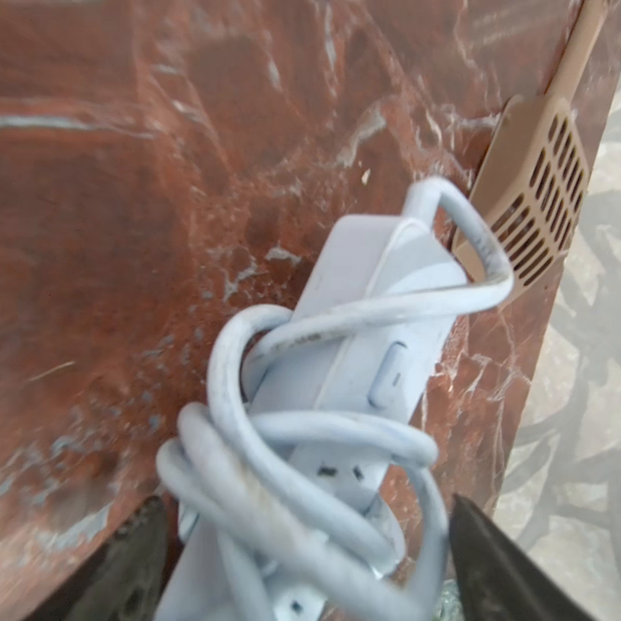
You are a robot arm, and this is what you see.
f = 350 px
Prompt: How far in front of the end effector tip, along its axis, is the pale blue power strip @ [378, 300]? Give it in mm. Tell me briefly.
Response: 14mm along the approach axis.

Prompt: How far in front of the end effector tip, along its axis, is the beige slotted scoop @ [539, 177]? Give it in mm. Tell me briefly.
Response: 133mm along the approach axis.

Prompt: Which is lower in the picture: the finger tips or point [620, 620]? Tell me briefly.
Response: Point [620, 620] is lower in the picture.

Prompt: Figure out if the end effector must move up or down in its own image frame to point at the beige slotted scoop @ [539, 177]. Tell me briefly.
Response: Needs to go up.

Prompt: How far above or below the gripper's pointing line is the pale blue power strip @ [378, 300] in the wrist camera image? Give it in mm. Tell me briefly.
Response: It's 52mm up.

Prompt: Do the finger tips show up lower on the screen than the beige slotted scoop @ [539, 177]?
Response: Yes.

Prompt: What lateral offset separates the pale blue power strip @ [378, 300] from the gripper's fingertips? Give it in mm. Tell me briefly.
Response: Maybe 17mm right.

